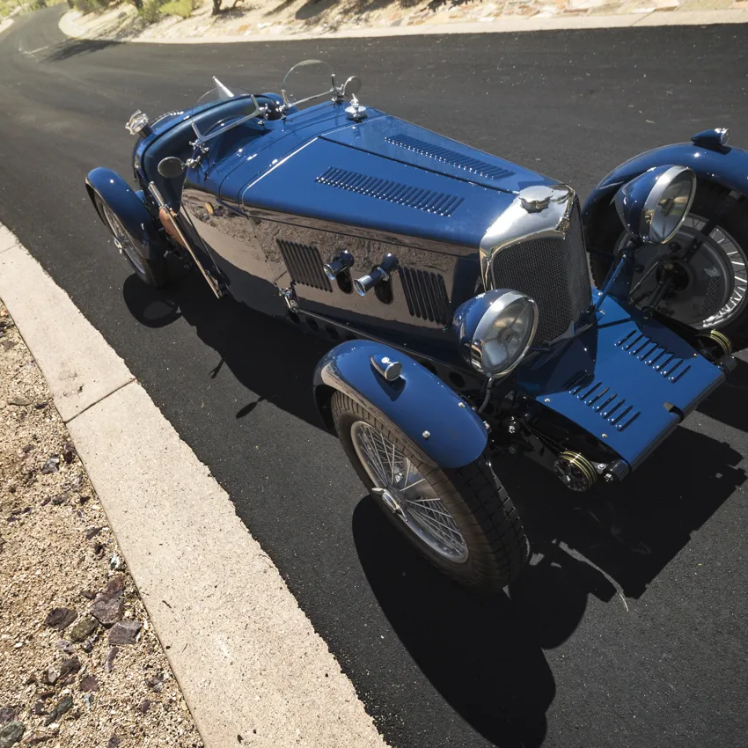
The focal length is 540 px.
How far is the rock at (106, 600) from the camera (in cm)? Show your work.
Endpoints: (123, 576), (90, 614)
Actual size ≈ 27.3 cm
Apparent size = √((123 - 90)² + (614 - 576)²) = 50 px
Depth = focal length × actual size / apparent size = 540 × 27.3 / 50 = 294.8 cm
